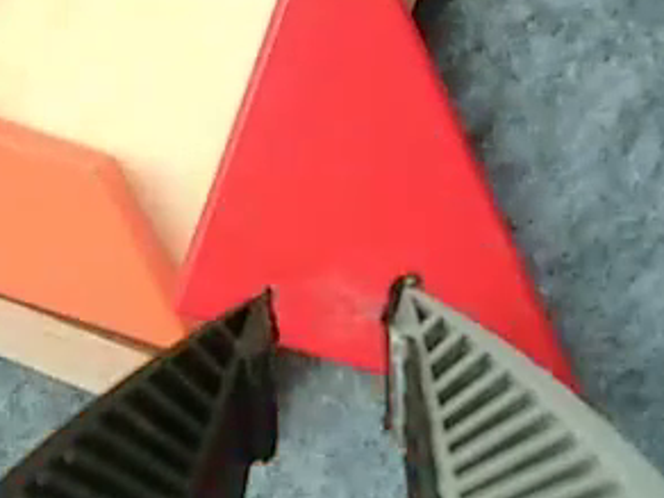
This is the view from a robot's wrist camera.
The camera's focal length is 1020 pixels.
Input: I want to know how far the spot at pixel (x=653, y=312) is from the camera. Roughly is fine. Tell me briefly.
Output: Approximately 161 millimeters.
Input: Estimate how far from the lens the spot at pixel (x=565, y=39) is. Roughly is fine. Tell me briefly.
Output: Looks like 150 millimeters.
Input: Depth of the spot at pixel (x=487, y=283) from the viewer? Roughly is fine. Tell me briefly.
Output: Roughly 147 millimeters.
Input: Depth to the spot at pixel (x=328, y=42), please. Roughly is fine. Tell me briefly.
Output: Estimated at 135 millimeters.
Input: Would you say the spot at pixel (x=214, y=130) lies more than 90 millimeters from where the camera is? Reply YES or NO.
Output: YES
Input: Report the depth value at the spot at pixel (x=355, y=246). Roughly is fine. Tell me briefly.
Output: 145 millimeters or so.
